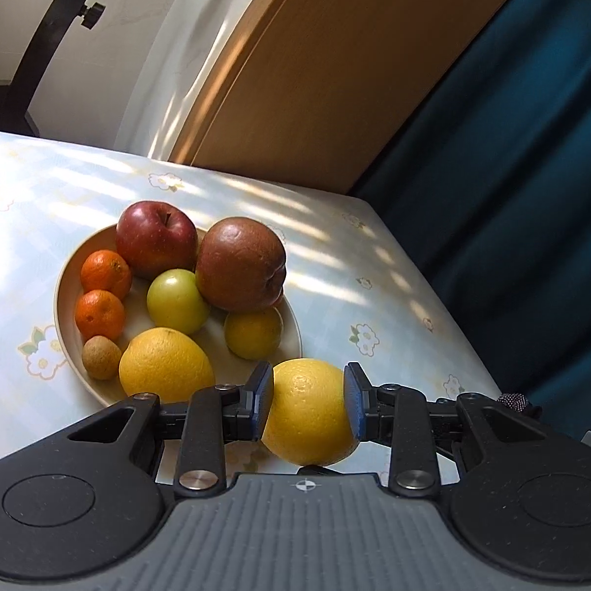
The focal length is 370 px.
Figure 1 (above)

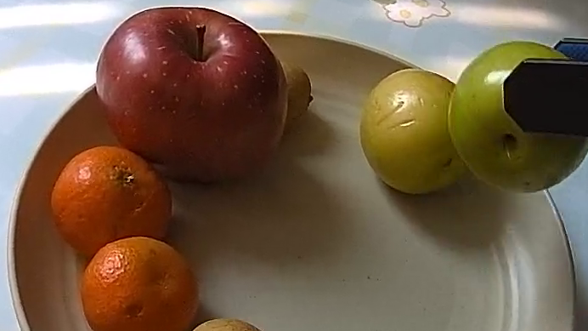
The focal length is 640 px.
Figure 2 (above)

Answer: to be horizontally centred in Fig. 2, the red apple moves right.
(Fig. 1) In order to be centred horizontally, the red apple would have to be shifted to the right.
